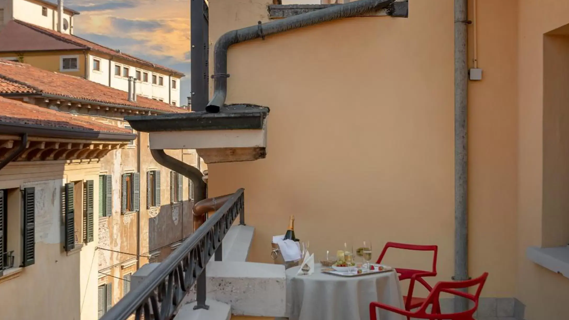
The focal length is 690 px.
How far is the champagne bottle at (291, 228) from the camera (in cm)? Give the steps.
Opposite edges: (292, 215), (285, 239)
True size ≈ 20.9 cm
Apparent size = √((292 - 285)² + (239 - 215)²) = 25 px
Distance = focal length × true size / apparent size = 690 × 20.9 / 25 = 576.8 cm
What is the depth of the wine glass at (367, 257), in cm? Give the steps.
Opposite edges: (365, 241), (366, 269)
True size ≈ 21.0 cm
Apparent size = √((366 - 365)² + (269 - 241)²) = 28 px
Distance = focal length × true size / apparent size = 690 × 21.0 / 28 = 517.5 cm
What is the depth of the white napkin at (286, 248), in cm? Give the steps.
Opposite edges: (272, 243), (299, 243)
True size ≈ 21.4 cm
Apparent size = 299 - 272 = 27 px
Distance = focal length × true size / apparent size = 690 × 21.4 / 27 = 546.9 cm
